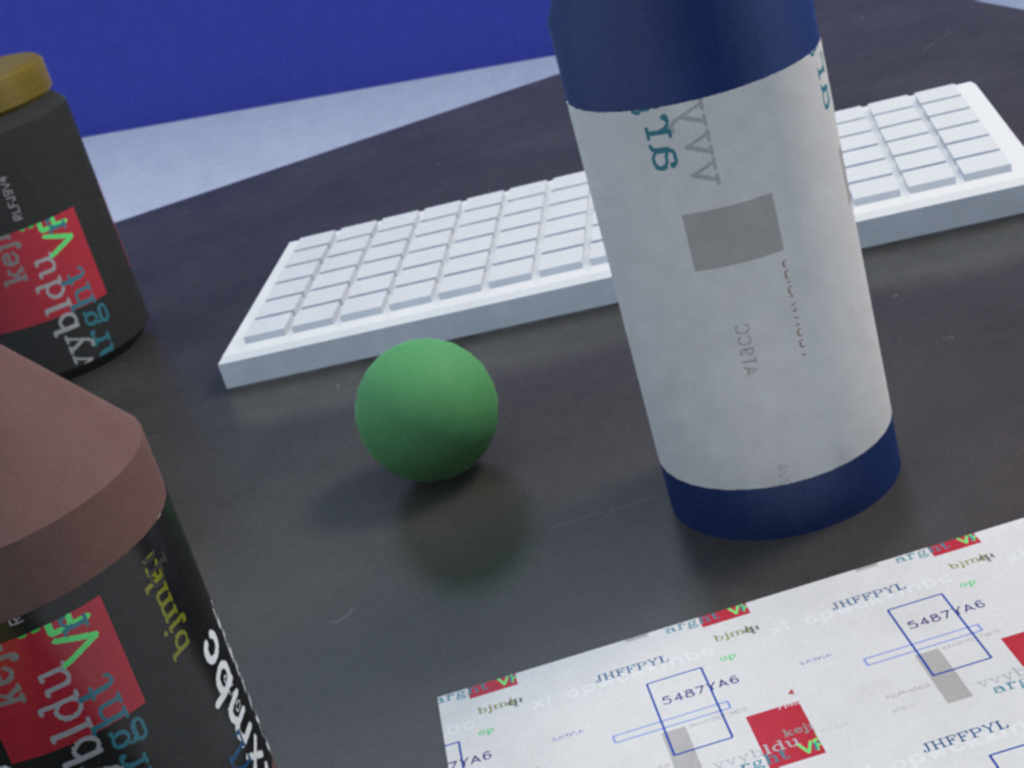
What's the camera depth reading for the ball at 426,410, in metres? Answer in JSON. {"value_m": 0.459}
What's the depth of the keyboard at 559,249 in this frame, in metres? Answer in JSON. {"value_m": 0.597}
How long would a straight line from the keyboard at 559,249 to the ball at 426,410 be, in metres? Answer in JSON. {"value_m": 0.155}
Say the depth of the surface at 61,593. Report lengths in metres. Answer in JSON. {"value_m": 0.292}
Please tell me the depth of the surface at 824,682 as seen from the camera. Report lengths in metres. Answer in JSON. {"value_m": 0.344}
